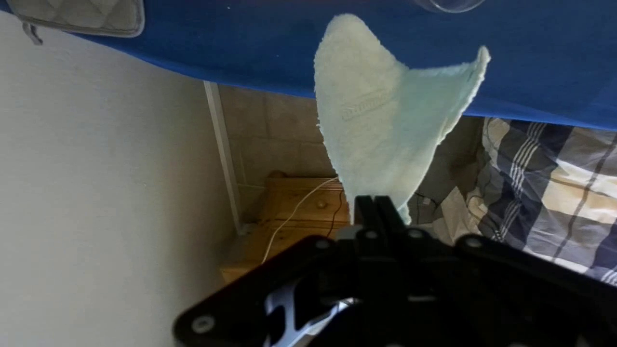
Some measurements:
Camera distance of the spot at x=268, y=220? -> Around 5.3 ft
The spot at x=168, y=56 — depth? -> Around 1.7 ft
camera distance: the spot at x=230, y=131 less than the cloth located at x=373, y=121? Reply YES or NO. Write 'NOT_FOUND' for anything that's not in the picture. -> NO
